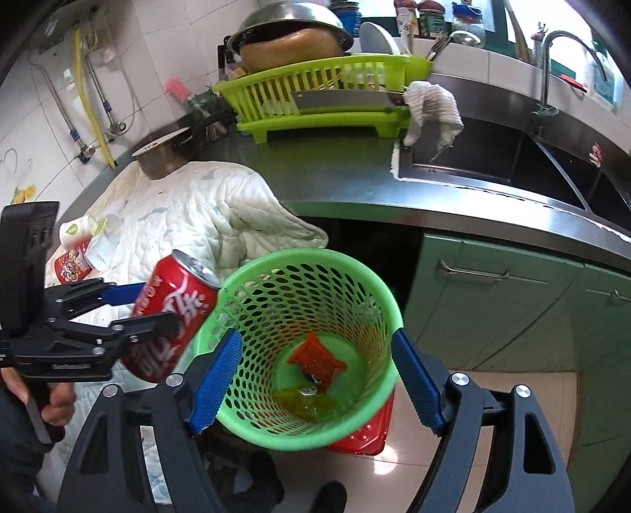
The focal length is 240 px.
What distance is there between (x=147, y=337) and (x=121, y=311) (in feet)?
0.673

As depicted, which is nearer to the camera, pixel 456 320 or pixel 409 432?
pixel 456 320

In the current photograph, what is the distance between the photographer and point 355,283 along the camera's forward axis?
13.17 inches

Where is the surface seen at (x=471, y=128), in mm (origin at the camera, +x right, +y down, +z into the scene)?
(456, -409, 511)

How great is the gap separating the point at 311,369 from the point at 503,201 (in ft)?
1.520

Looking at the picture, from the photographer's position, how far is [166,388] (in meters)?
0.066

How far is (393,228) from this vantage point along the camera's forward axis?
35.8 cm

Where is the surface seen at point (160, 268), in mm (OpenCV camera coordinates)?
(-116, 0, 157)

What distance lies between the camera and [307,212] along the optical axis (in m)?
0.352

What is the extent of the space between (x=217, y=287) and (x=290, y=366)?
1.209 feet

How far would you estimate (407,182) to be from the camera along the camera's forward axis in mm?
324

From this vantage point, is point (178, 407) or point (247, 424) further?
point (247, 424)

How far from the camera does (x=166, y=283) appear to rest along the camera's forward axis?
0.501 feet

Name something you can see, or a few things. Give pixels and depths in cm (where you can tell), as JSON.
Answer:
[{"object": "can", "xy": [172, 287], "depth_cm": 15.4}, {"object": "lime dish rack", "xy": [322, 122], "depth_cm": 42.6}, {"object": "paper cup", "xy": [75, 231]}, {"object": "basket", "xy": [355, 276], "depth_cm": 32.8}, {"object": "orange wrapper", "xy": [317, 353], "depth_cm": 47.7}, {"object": "steel counter", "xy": [347, 177], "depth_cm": 35.5}]

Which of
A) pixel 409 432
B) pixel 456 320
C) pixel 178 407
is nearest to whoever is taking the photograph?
pixel 178 407

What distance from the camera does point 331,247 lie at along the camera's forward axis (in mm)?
433

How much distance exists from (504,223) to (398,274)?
0.227 meters

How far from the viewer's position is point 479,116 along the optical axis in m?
0.480
